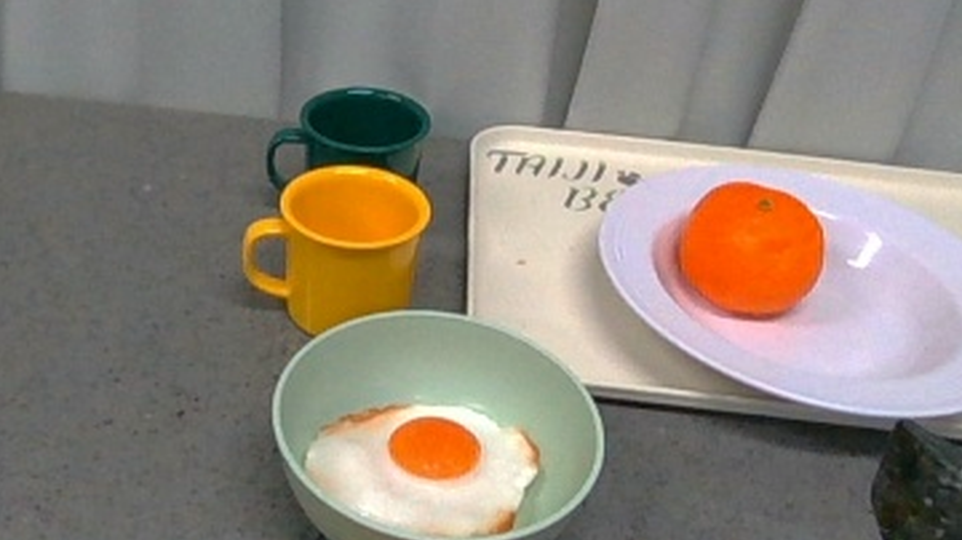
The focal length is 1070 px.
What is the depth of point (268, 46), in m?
0.746
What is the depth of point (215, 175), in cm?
70.7
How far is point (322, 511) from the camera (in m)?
0.400
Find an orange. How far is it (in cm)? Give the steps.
Pixel: (749, 249)
Endpoints: (688, 217), (817, 281)
Apparent span = sqrt((817 - 688)^2 + (281 - 217)^2) = 144 px
True span ≈ 7.3 cm
Depth = focal length * true span / apparent span = 1070 * 7.3 / 144 = 54.2 cm
